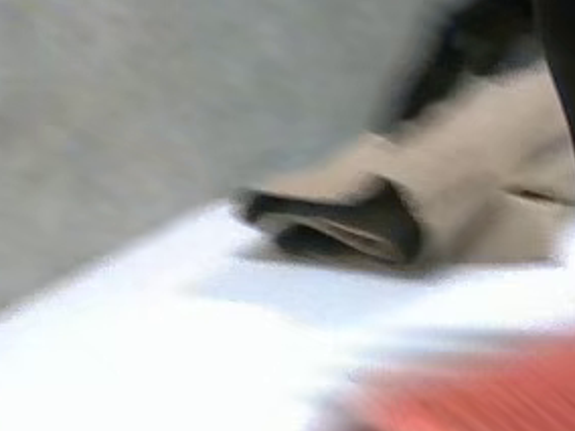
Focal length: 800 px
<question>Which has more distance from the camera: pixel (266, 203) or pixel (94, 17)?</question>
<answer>Pixel (94, 17).</answer>
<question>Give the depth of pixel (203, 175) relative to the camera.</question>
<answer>92.1 centimetres.</answer>
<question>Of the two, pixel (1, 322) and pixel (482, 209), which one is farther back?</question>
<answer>Pixel (1, 322).</answer>
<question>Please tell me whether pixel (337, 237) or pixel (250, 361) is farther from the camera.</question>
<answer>Pixel (337, 237).</answer>
